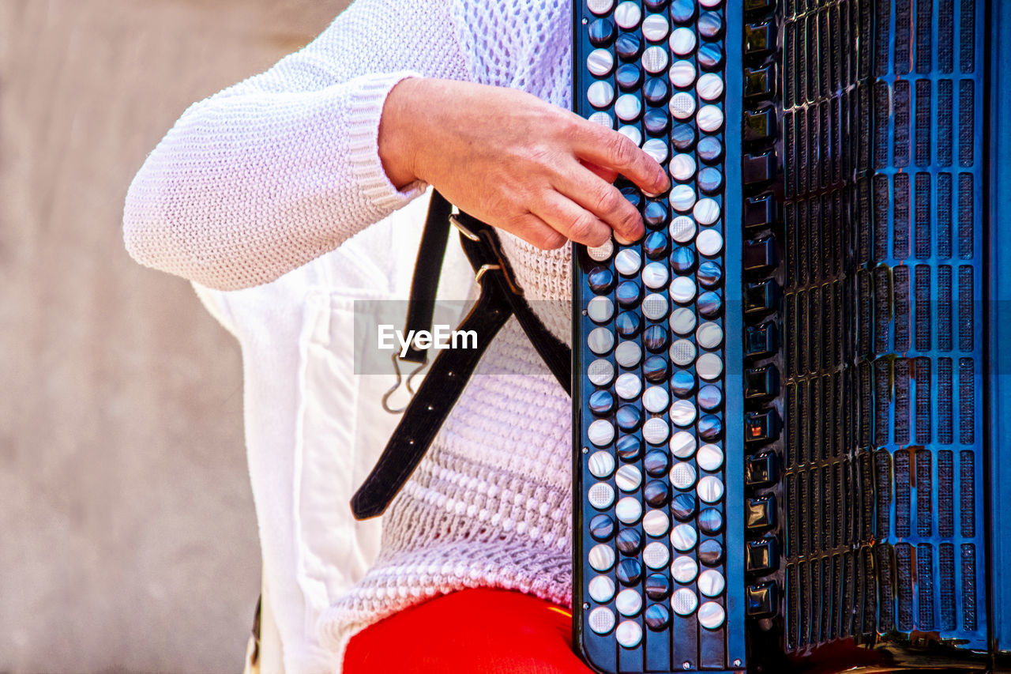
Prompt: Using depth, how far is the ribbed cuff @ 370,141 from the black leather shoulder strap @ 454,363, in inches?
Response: 6.5 inches

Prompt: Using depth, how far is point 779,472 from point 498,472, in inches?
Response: 8.0 inches

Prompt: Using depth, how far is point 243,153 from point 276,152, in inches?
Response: 0.9 inches

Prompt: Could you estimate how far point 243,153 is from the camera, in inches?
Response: 34.2 inches

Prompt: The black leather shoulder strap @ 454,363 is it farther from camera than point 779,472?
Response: yes

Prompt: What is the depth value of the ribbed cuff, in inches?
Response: 32.8 inches

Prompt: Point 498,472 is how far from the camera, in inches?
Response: 35.9 inches

